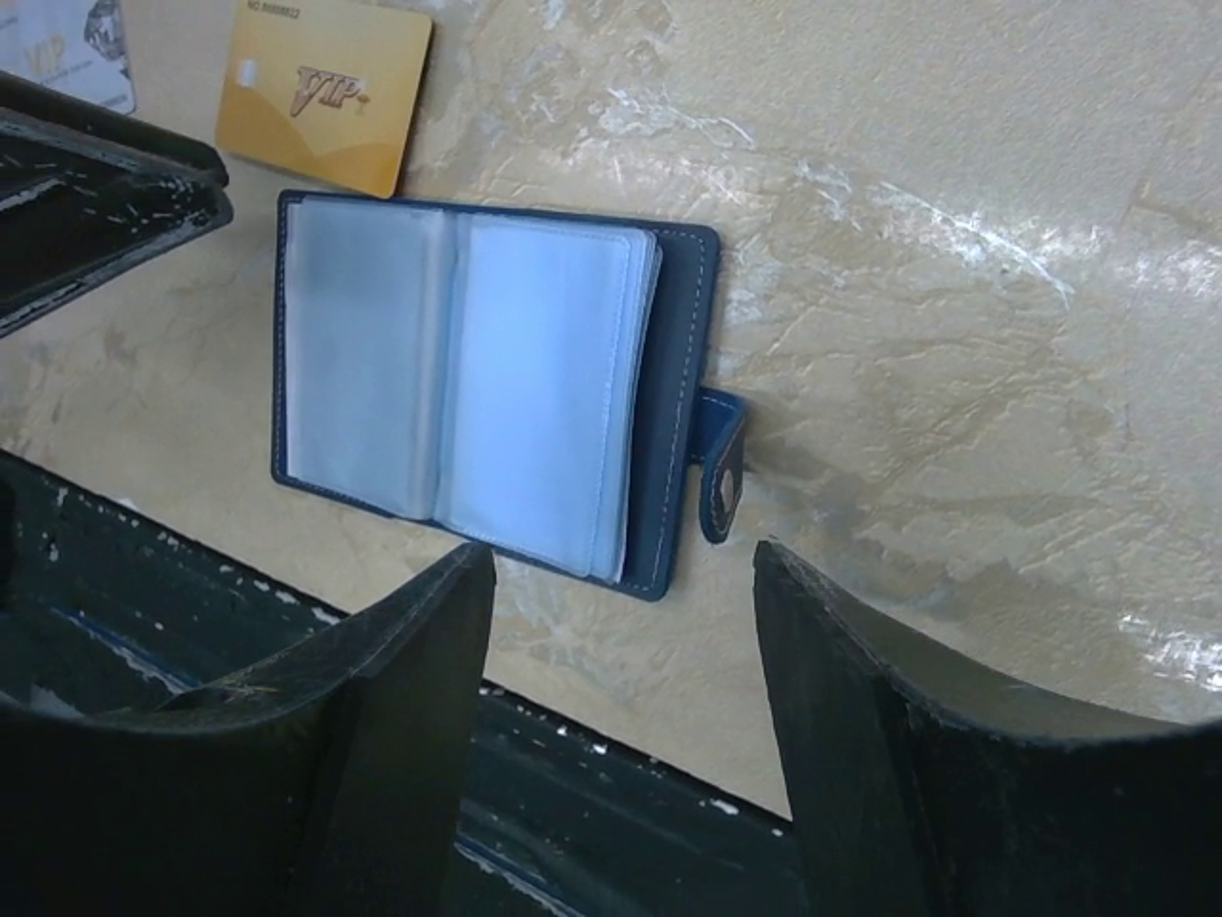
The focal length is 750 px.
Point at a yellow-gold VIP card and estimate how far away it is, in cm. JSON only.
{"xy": [325, 75], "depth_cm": 23.9}
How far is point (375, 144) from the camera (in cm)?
23.3
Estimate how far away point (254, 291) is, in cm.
27.0
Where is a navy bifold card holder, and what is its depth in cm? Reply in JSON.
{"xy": [489, 367], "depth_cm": 21.9}
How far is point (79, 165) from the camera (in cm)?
17.8
